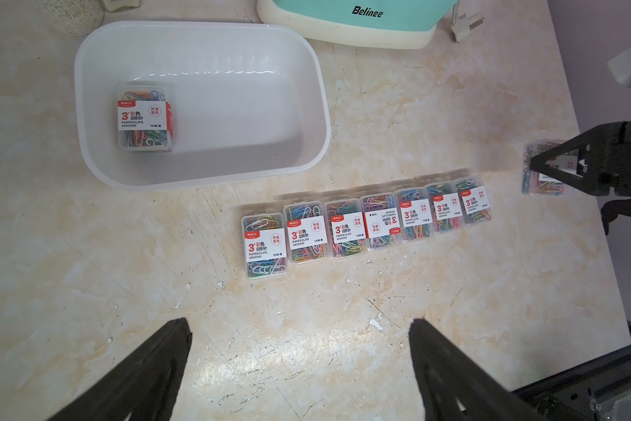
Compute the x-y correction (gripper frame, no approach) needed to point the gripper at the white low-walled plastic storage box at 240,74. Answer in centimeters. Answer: The in-plane displacement from the gripper axis to the white low-walled plastic storage box at 240,74 amounts to 7.0 centimeters left and 8.6 centimeters up.
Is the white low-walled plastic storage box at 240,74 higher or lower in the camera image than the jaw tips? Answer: The white low-walled plastic storage box at 240,74 is higher in the camera image.
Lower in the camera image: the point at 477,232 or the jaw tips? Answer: The jaw tips are lower in the camera image.
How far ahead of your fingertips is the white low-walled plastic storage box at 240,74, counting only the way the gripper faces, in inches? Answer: Measured along the approach axis, the fingertips are short of the white low-walled plastic storage box at 240,74 by 11.4 inches.
